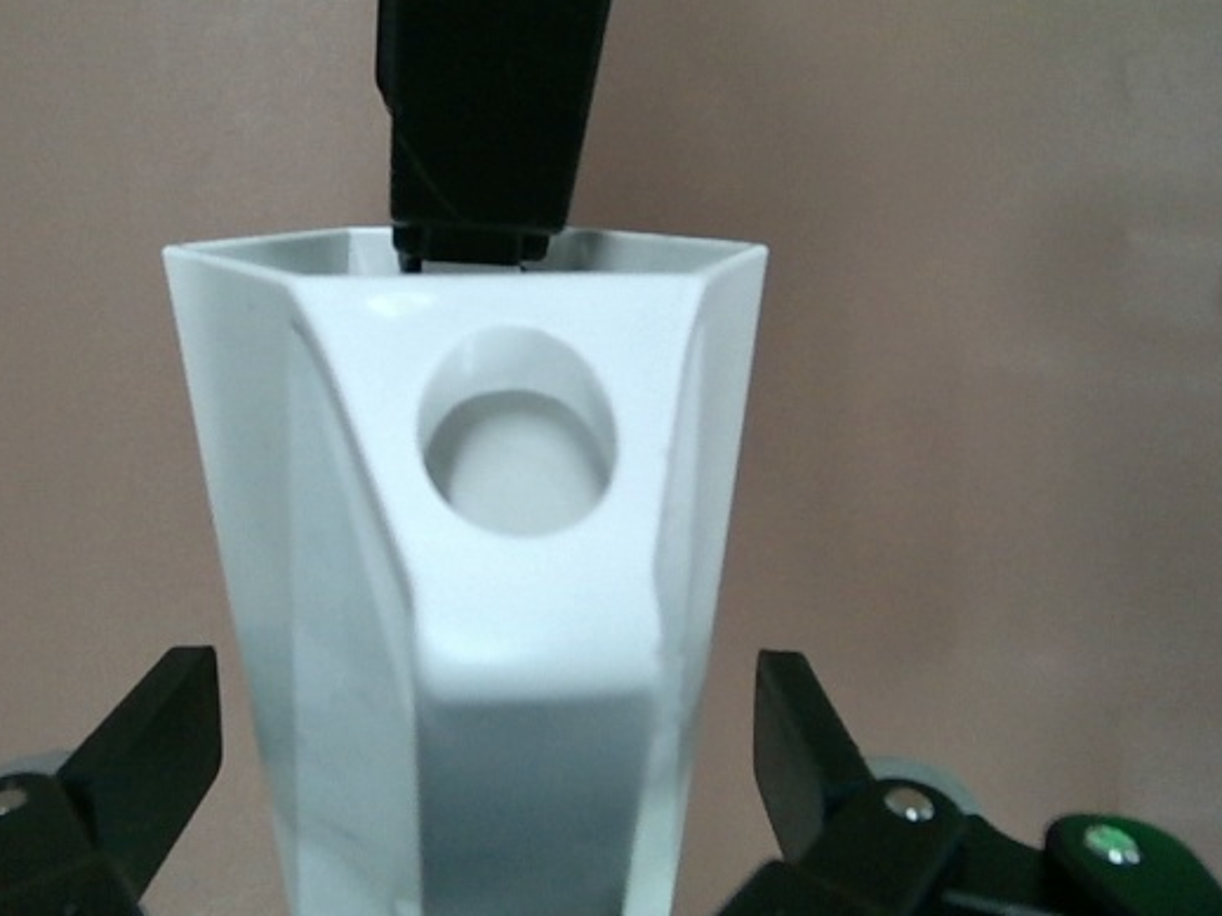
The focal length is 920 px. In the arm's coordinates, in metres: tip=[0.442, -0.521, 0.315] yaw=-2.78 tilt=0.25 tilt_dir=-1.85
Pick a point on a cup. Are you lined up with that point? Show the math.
Cup: at (490, 611)
Going straight down, the gripper lands at: (487, 706)
Error right in the picture ≈ -0.003 m
Error up in the picture ≈ 0.025 m
Picture right, in the arm's axes = (cos(yaw), sin(yaw)) = (cos(-2.78), sin(-2.78)) = (-0.935, -0.354)
Picture up, in the arm's axes = (-sin(yaw), cos(yaw)) = (0.354, -0.935)
Move = error right × picture right + error up × picture up = -0.003 × (-0.935, -0.354) + 0.025 × (0.354, -0.935) = (0.012, -0.022) m
New position = tip + move = (0.442, -0.521) + (0.012, -0.022) = (0.454, -0.543) m
Distance to move = √(0.012² + (-0.022)²) = 0.025 m
Lined up (within 0.02 m)? 0.025 ≥ 0.02, so no
